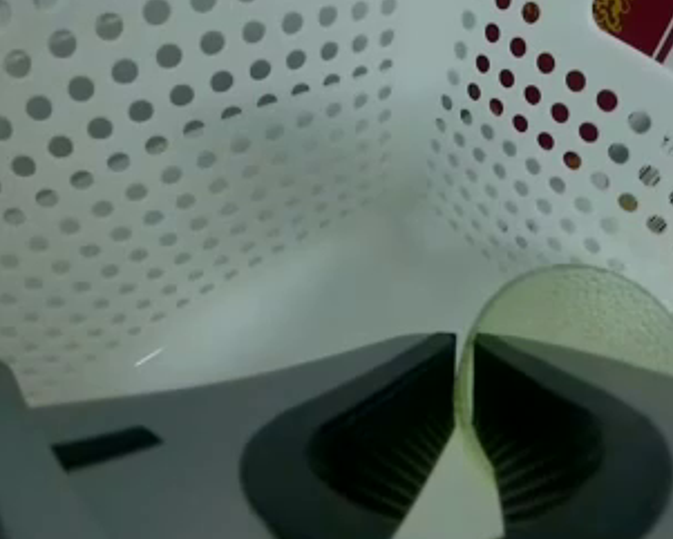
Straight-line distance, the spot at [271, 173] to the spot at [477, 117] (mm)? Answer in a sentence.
The actual distance between the spot at [271, 173] and the spot at [477, 117] is close to 108 millimetres.
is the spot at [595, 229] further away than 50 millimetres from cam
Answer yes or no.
yes
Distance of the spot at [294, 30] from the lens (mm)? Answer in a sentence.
The spot at [294, 30] has a depth from the camera of 117 millimetres.
